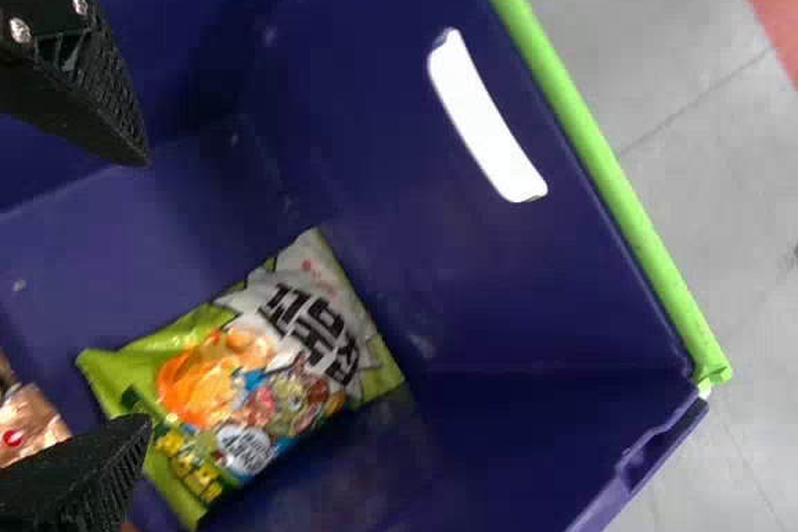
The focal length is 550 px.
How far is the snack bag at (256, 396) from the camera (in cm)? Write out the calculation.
True size ≈ 14.3 cm
Endpoints: (202, 306), (289, 450)
Apparent size = √((289 − 202)² + (450 − 306)²) = 168 px
Depth = focal length × true size ÷ apparent size = 550 × 14.3 ÷ 168 = 46.8 cm
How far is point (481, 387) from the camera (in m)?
0.414
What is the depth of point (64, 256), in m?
0.451
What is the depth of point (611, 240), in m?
0.292
